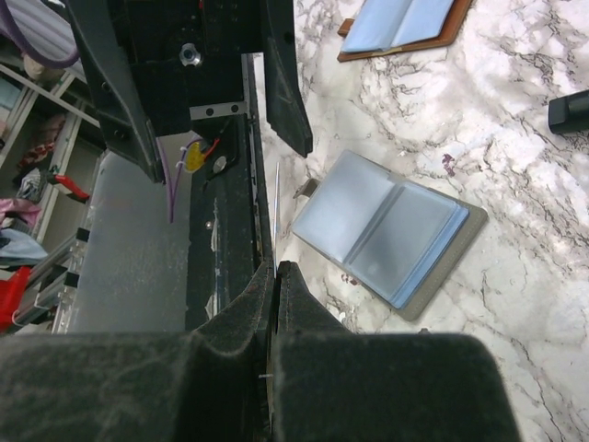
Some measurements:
To reach the brown cover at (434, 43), the hand has to go right.
In the gripper's forward direction, the gap from the tips to the brown cover measures 30.1cm.
